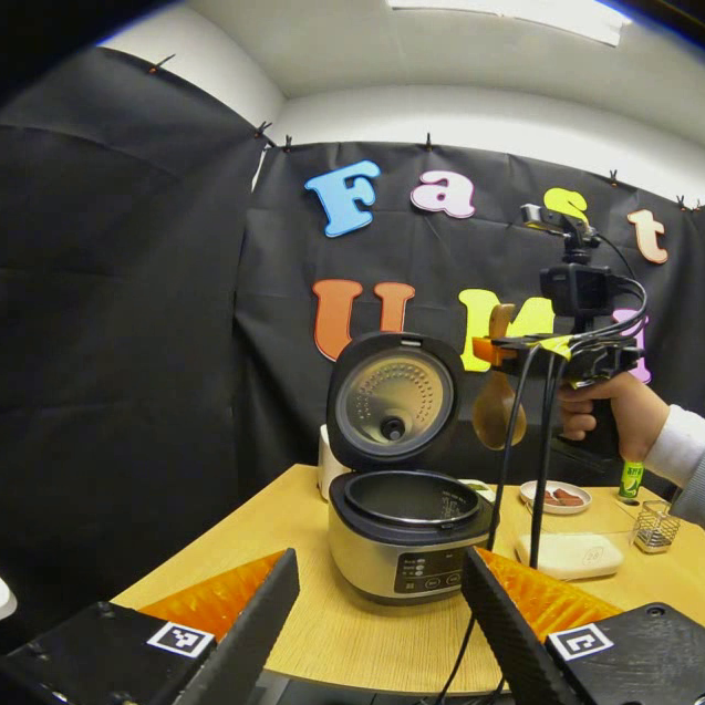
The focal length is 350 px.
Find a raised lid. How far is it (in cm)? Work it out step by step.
Position in the image: (392, 402)
Edges: (328, 397), (456, 406)
Span in the image = sqrt((456 - 328)**2 + (406 - 397)**2) = 128 px
Actual span ~ 21.3 cm
Distance from the camera = focal length * actual span / span in the image = 350 * 21.3 / 128 = 58.2 cm
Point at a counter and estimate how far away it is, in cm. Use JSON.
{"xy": [309, 631], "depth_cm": 32.8}
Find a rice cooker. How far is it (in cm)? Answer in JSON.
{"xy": [404, 531], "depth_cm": 38.9}
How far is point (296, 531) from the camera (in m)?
0.59
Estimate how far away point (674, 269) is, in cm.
92.8
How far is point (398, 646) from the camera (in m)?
0.31
